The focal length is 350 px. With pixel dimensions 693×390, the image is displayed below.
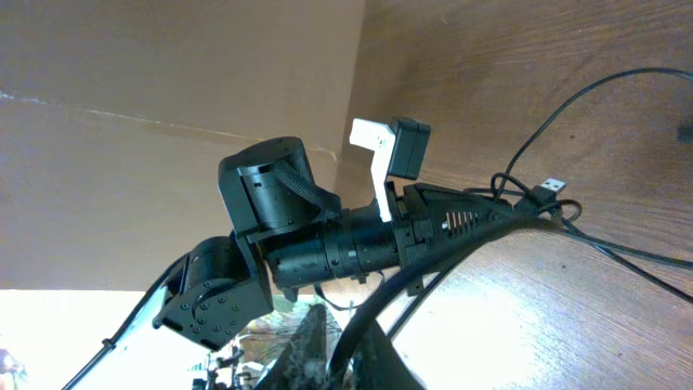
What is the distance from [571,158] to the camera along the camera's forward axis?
1.110 ft

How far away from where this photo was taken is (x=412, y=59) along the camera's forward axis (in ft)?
2.130

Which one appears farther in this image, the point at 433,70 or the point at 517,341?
the point at 433,70

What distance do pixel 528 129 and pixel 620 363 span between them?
9.25 inches

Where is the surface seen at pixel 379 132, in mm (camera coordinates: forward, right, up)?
(264, 27, 46)

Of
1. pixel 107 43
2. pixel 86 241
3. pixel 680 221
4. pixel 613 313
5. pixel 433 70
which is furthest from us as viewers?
pixel 86 241

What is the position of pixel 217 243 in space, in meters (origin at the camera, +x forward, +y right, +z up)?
(0.299, -0.108, -0.042)

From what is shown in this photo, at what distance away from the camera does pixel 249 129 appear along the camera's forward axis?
33.05 inches

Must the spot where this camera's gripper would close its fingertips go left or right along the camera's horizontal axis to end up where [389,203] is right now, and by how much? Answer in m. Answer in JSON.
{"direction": "right", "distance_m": 0.035}

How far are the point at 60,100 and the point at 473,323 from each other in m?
0.854

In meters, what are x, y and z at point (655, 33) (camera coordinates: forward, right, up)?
(0.284, 0.254, 0.131)

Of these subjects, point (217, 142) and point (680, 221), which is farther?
point (217, 142)

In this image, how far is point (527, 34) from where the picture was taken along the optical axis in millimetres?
405

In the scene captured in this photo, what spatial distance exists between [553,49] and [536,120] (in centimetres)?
7.6

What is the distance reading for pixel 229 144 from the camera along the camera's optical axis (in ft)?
2.718

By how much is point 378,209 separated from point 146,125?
678mm

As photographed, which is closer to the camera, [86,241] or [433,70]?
[433,70]

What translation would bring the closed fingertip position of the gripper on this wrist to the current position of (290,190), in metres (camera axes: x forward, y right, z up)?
(0.165, -0.039, 0.037)

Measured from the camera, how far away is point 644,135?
0.282 m

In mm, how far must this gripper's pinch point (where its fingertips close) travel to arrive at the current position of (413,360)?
511

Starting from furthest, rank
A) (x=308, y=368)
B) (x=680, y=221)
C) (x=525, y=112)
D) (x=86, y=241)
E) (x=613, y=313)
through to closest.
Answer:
(x=86, y=241)
(x=525, y=112)
(x=613, y=313)
(x=680, y=221)
(x=308, y=368)

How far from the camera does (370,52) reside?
0.834m

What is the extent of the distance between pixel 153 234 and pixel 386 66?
25.48 inches

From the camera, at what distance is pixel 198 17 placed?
30.13 inches

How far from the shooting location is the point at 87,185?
743mm

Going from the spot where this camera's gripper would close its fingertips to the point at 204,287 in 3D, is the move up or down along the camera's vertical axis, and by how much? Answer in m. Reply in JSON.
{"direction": "down", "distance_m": 0.035}

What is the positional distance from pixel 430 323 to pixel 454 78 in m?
0.363
